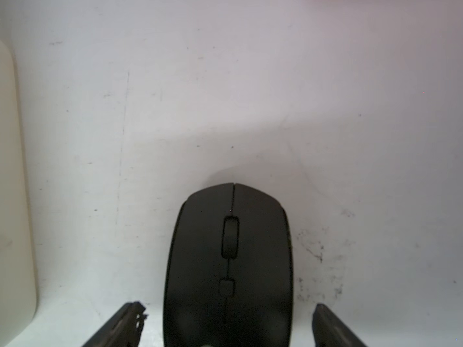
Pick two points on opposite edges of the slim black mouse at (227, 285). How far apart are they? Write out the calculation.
True size ≈ 5.4 cm
Edges: (165, 285), (292, 285)
Size in the image = 292 - 165 = 127 px
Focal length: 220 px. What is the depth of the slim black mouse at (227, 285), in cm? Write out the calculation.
Depth = focal length * true size / size in the image = 220 * 5.4 / 127 = 9.4 cm
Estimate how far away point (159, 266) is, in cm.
12.4
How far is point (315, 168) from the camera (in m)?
0.117
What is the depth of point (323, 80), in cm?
11.8
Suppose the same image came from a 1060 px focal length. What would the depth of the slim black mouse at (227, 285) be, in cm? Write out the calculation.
Depth = focal length * true size / size in the image = 1060 * 5.4 / 127 = 45.1 cm
